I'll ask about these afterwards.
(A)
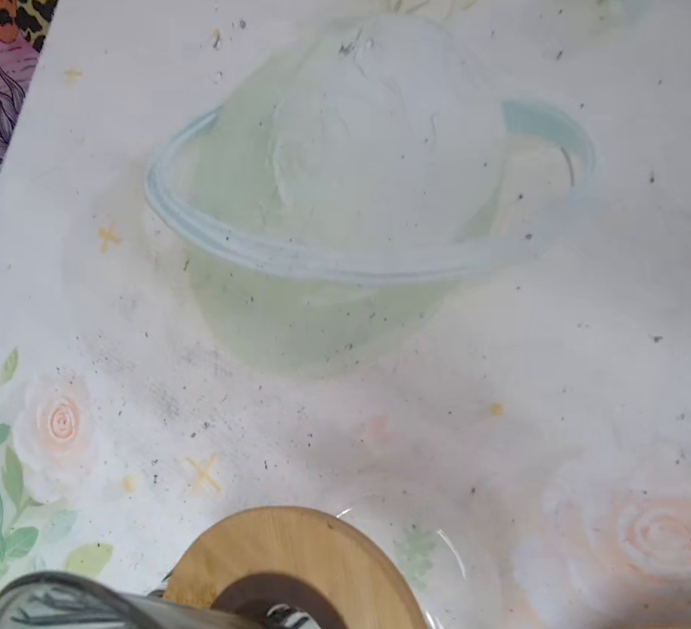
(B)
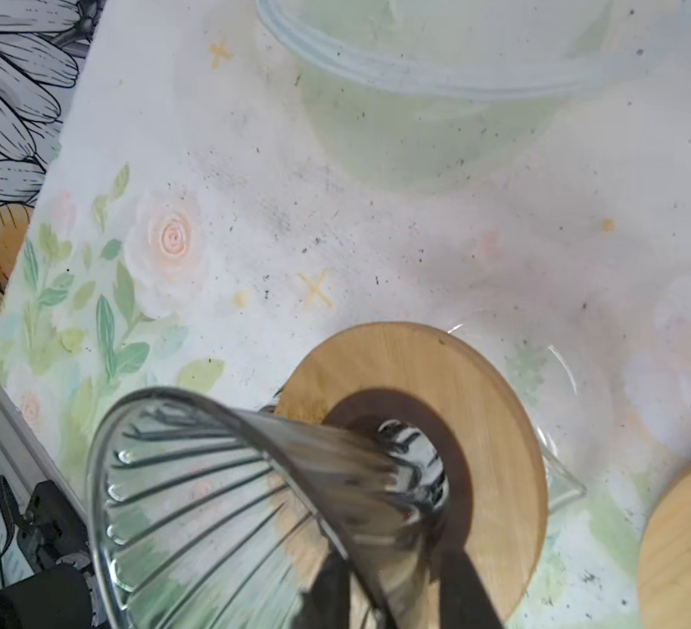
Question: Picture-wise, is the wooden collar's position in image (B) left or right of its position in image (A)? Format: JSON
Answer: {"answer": "right"}

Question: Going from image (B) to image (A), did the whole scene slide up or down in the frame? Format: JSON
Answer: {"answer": "down"}

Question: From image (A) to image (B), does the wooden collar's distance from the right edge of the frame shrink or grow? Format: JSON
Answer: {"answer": "shrink"}

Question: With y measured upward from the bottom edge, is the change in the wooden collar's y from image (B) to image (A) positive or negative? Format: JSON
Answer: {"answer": "negative"}

